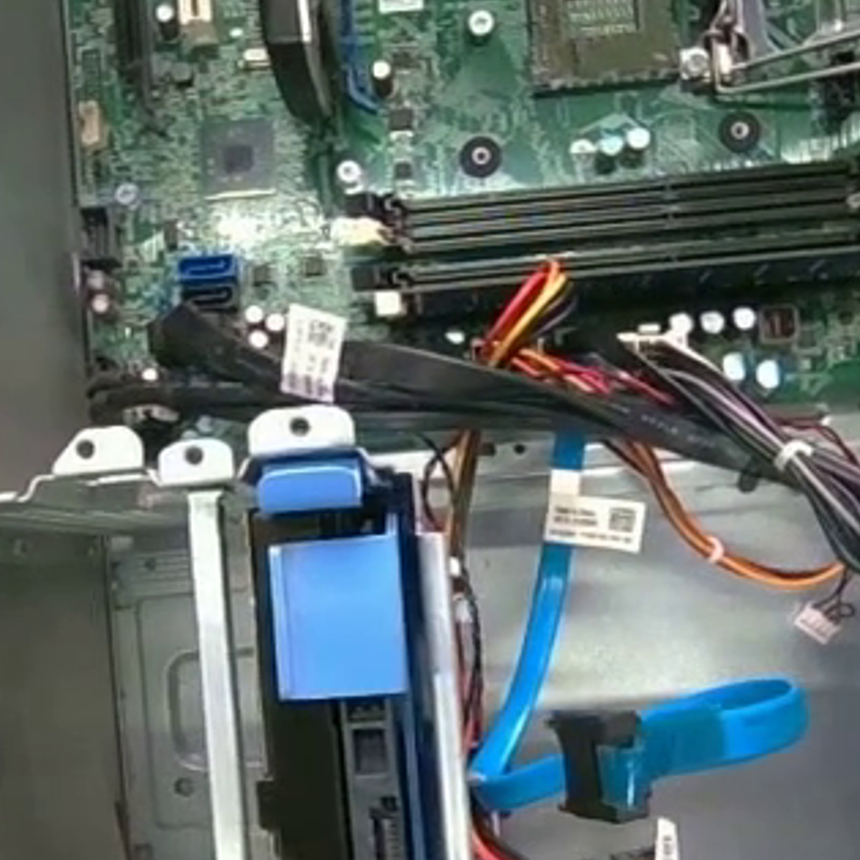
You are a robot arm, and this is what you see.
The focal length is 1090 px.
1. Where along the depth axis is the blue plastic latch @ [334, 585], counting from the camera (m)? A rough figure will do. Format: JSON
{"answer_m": 0.18}
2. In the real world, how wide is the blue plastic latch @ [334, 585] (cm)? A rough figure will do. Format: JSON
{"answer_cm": 2}
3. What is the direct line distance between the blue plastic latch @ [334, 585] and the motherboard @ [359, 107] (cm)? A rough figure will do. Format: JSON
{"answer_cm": 19}
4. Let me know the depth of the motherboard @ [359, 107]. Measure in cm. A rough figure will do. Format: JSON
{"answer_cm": 31}
